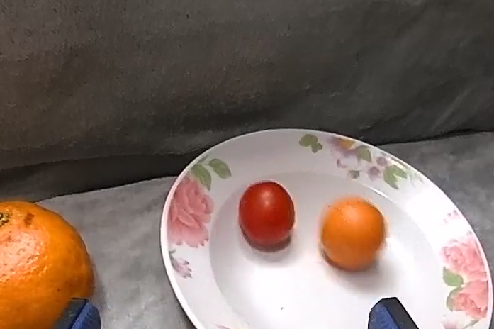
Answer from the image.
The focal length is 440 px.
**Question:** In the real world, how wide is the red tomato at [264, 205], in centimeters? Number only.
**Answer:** 3

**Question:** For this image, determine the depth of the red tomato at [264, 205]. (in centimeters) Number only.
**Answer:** 22

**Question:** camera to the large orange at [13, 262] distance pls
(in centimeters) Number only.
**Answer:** 15

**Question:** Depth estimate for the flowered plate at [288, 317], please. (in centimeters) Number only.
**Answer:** 21

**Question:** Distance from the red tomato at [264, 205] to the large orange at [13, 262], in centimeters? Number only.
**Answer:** 12

